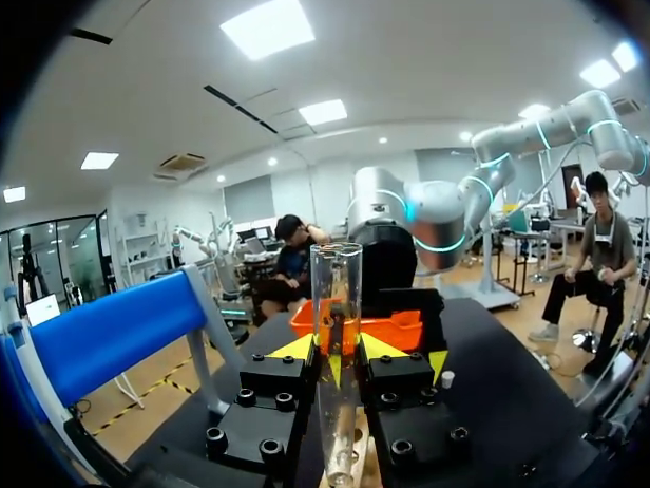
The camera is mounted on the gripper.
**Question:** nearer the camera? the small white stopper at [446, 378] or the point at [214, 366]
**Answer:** The small white stopper at [446, 378].

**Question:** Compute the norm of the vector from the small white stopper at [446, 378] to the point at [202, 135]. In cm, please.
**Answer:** 358.5cm.

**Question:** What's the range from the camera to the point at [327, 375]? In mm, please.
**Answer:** 86mm.

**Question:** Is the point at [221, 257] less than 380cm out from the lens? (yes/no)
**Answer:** Yes.

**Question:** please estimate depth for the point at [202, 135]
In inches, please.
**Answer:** 104.0in.

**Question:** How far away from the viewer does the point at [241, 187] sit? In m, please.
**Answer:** 5.729m.

